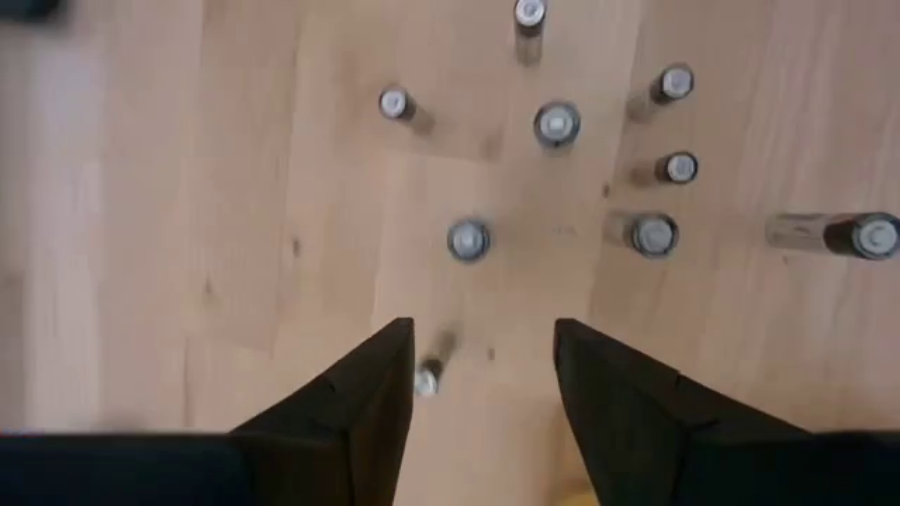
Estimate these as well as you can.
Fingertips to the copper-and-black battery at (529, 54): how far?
4.9 in
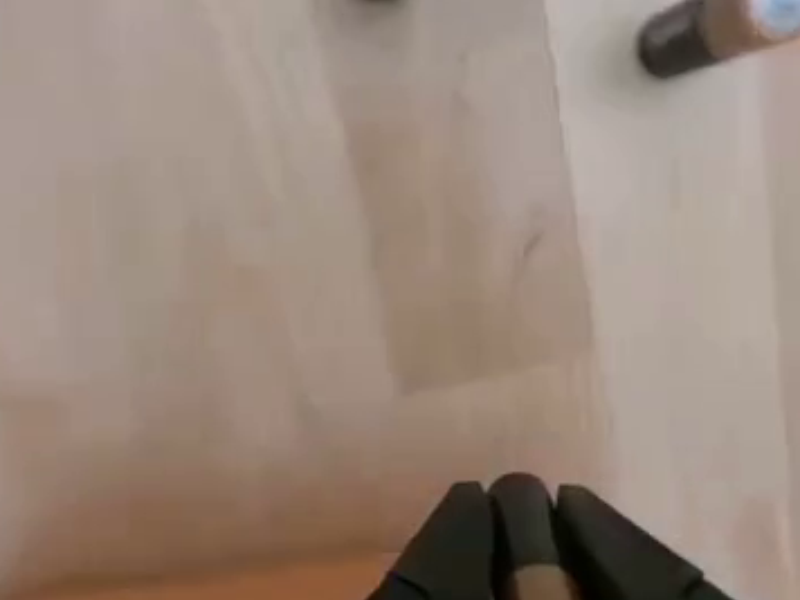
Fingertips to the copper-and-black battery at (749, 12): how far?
3.4 in
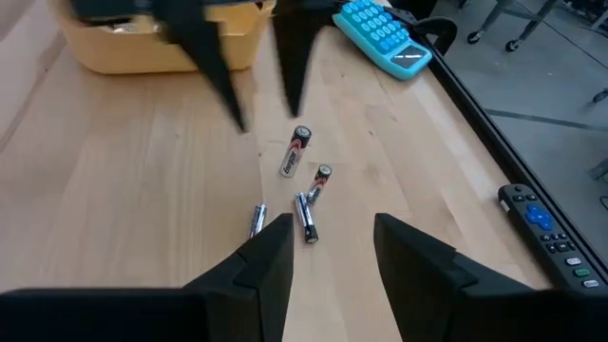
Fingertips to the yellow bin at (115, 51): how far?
11.0 in
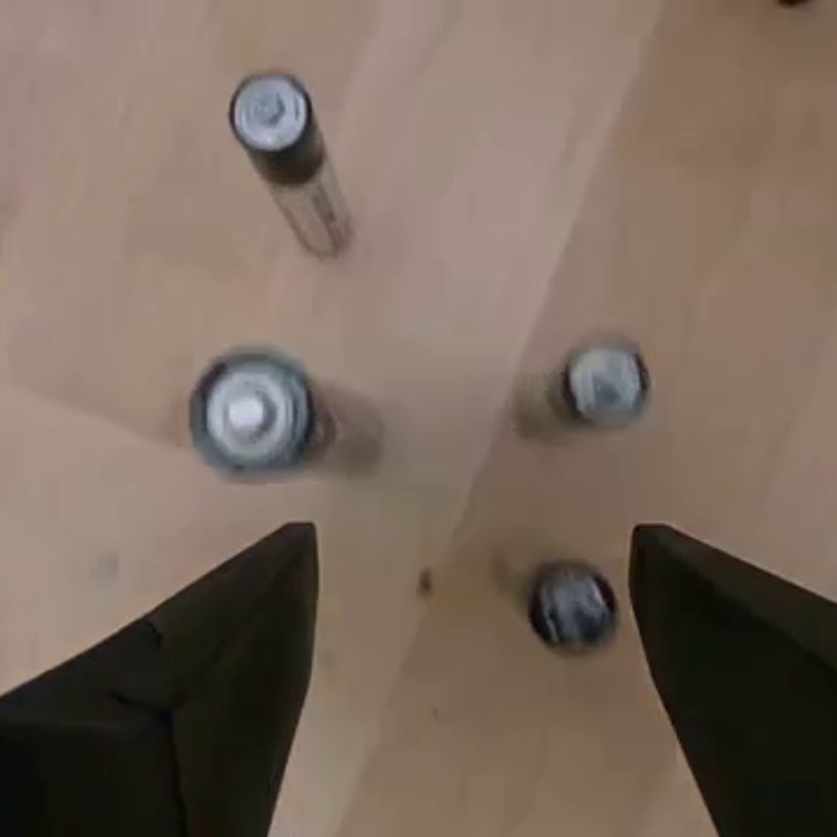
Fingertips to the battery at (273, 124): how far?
2.6 in
